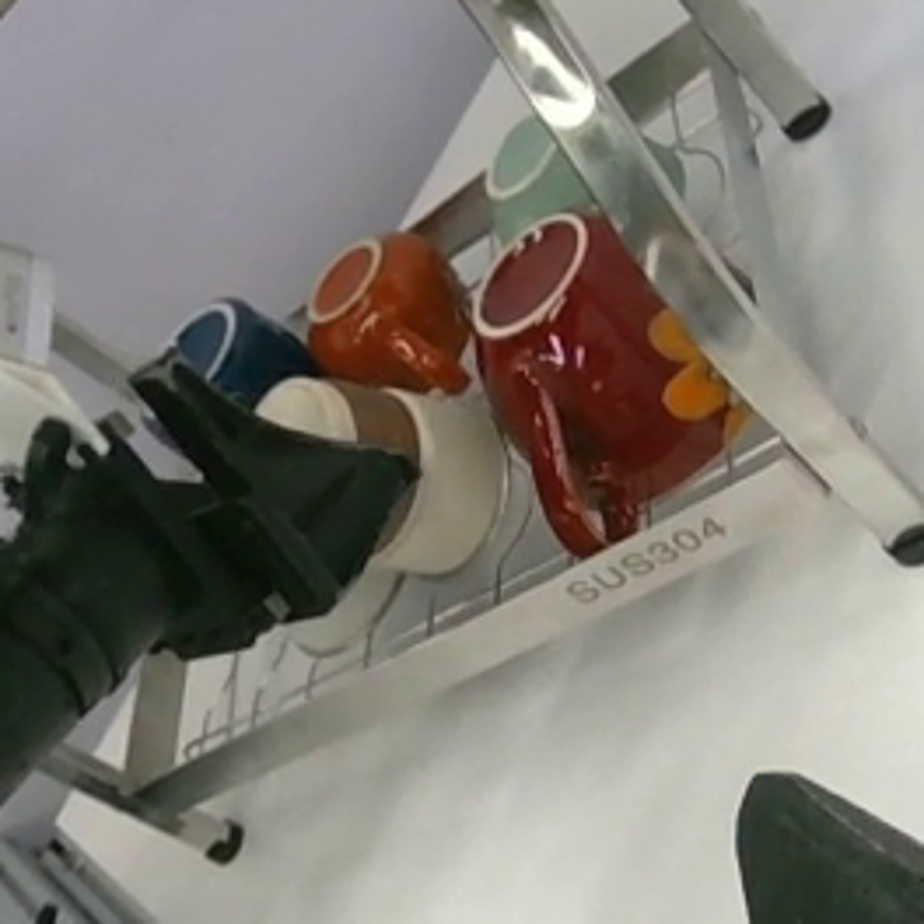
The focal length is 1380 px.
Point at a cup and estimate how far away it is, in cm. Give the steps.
Location: (610, 397)
Opposite edges: (496, 262), (664, 491)
Span in the image = sqrt((664 - 496)**2 + (491 - 262)**2) = 284 px
Physical span ~ 10.8 cm
Depth = focal length * physical span / span in the image = 1380 * 10.8 / 284 = 52.5 cm
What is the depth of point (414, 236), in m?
0.672
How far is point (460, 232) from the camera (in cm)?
71.9
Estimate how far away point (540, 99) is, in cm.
39.8
